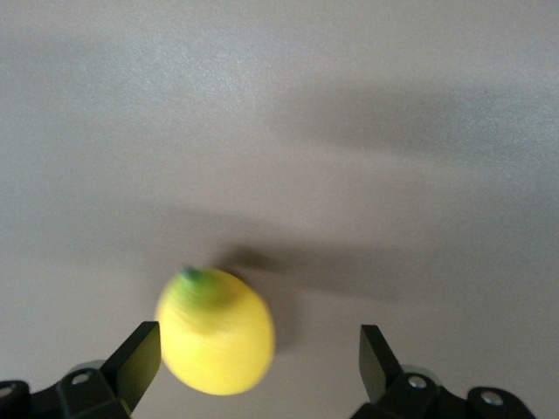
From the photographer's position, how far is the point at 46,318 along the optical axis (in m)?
0.260

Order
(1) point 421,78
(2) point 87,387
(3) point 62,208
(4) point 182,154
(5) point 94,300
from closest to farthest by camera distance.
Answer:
(2) point 87,387 < (1) point 421,78 < (4) point 182,154 < (3) point 62,208 < (5) point 94,300

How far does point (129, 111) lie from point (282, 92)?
0.307 feet

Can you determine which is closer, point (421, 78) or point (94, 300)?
point (421, 78)

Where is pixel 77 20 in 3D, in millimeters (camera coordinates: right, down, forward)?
(-116, -110, 190)

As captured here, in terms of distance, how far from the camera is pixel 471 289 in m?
0.215

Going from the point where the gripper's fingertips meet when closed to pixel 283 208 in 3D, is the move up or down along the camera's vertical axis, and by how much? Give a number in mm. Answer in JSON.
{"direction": "up", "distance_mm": 65}

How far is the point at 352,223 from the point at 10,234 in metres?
0.240

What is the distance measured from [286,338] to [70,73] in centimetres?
22.0

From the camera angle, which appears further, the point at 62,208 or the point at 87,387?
the point at 62,208

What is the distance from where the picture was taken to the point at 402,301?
223 mm

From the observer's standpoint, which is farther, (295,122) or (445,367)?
(445,367)

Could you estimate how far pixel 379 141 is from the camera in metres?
0.194

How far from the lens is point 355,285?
223 mm

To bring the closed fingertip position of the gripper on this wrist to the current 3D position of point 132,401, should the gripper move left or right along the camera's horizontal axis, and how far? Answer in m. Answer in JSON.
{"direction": "left", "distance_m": 0.044}

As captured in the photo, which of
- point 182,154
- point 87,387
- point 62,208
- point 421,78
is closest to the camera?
point 87,387

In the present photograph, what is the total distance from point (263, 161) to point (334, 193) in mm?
47

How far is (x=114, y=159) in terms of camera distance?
214 mm

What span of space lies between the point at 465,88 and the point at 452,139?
0.088ft

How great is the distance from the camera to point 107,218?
22.8cm

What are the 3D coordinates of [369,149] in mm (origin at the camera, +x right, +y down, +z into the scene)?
(50, -37, 196)

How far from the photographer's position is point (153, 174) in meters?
0.214

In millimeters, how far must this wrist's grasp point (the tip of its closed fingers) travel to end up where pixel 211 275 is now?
44

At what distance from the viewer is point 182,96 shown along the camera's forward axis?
0.198m

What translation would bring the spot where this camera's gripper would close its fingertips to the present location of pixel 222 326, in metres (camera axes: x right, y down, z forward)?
(-0.019, -0.006, 0.003)

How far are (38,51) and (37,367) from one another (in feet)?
0.800

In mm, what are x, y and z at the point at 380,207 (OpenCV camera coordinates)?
(60, -4, 205)
